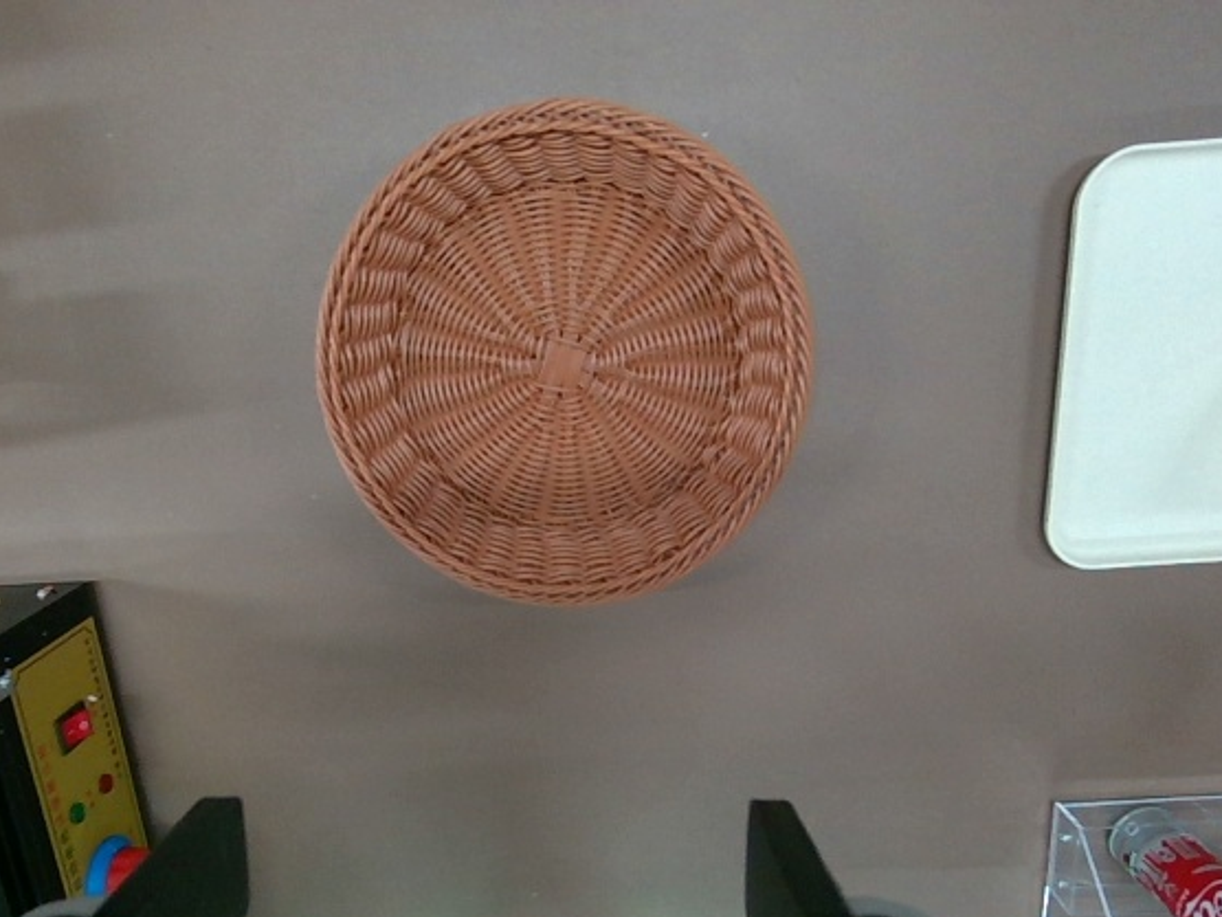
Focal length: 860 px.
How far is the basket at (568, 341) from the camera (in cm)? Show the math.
Actual span ≈ 29.2 cm
Opposite edges: (390, 528), (741, 177)
Span in the image = √((741 - 390)² + (528 - 177)²) = 496 px
Distance from the camera = focal length × actual span / span in the image = 860 × 29.2 / 496 = 50.6 cm
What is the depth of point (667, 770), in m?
0.64
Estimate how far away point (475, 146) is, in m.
0.47
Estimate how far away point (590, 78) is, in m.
0.51
